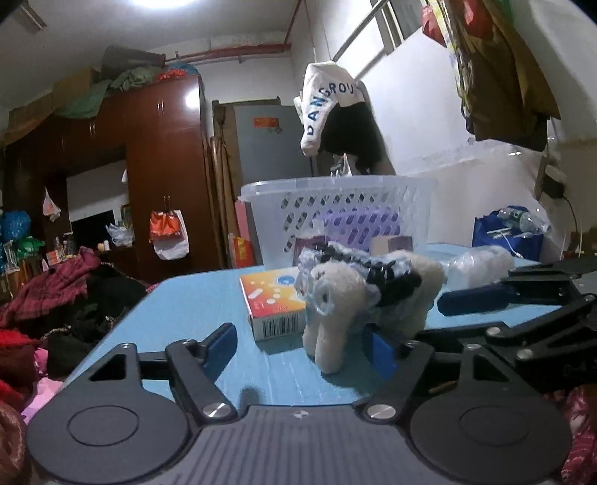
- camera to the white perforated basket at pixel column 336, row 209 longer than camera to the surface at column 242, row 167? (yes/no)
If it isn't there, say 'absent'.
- No
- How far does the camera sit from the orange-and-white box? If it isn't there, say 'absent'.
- 0.22 metres
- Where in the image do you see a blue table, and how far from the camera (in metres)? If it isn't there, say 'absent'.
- column 187, row 299, 0.34 metres
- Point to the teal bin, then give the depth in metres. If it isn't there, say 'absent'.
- absent
